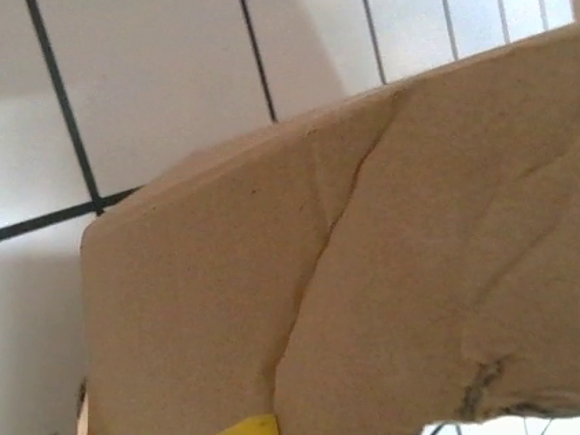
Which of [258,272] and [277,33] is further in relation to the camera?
[277,33]

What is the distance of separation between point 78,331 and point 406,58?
0.861 feet

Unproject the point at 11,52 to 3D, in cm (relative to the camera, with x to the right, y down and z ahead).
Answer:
(-9.1, -5.4, 17.5)

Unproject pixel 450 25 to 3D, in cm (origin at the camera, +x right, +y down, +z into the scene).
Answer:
(11.4, -13.6, 39.7)

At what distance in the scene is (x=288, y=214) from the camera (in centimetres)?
8.9

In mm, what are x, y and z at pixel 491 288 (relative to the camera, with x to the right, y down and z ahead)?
(24, 9, 65)

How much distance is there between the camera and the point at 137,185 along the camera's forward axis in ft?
0.672

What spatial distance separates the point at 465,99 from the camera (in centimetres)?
6.8

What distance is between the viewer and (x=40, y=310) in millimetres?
174

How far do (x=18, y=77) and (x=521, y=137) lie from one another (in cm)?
16.5

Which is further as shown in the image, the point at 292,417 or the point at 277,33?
the point at 277,33

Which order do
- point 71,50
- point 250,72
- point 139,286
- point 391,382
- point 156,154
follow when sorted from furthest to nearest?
point 250,72, point 156,154, point 71,50, point 139,286, point 391,382

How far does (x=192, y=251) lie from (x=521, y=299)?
0.065m

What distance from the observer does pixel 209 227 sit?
104mm

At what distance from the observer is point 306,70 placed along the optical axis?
28.0 centimetres

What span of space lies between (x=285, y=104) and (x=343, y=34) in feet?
0.219

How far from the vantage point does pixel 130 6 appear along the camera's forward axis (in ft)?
0.687

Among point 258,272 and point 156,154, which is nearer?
point 258,272

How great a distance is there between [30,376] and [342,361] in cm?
13.4

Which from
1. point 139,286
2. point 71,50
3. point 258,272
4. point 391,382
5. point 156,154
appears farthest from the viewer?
point 156,154

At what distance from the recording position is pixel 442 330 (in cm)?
6.8

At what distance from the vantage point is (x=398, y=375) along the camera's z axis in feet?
0.235

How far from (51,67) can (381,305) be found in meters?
0.159
